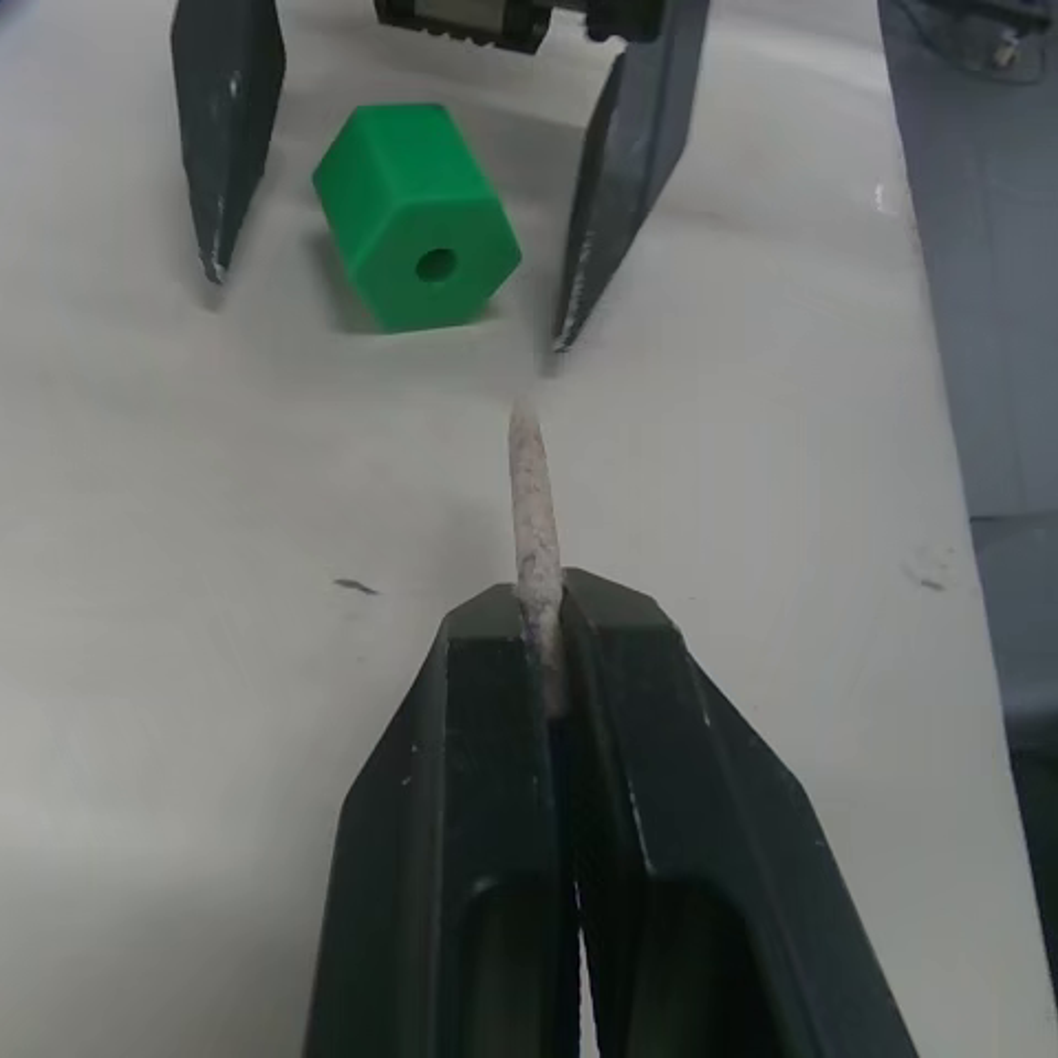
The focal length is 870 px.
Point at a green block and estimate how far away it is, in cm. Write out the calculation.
Location: (415, 219)
Edge pixels: (358, 108), (465, 321)
Size in pixels = √((465 − 358)² + (321 − 108)²) = 238 px
Physical size ≈ 4.1 cm
Distance from the camera = focal length × physical size / size in pixels = 870 × 4.1 / 238 = 15.0 cm
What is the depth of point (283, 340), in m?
0.156
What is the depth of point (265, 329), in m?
0.156
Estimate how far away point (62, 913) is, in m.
0.100
